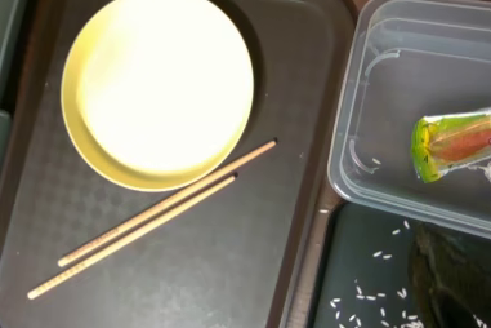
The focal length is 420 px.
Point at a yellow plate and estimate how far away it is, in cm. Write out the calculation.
Position in the image: (156, 82)
Endpoints: (86, 160), (228, 18)
Span in the image = √((228 − 86)² + (160 − 18)²) = 201 px
Real span ≈ 18.9 cm
Depth = focal length × real span / span in the image = 420 × 18.9 / 201 = 39.5 cm
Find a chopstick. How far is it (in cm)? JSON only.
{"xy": [133, 222], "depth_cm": 39.6}
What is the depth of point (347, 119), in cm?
34.5
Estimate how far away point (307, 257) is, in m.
0.350
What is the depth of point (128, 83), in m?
0.409
